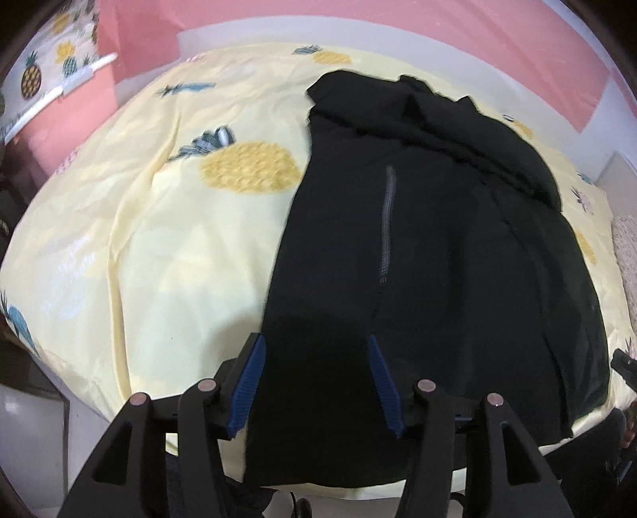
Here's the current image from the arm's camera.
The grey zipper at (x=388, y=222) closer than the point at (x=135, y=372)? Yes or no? no
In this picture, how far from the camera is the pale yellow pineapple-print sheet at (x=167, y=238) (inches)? 7.0 in
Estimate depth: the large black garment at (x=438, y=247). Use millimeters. 173 mm
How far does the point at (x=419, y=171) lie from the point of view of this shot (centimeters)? 23.6 cm
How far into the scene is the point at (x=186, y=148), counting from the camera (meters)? 0.254 m
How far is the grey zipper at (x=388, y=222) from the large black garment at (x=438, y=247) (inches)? 1.7 in
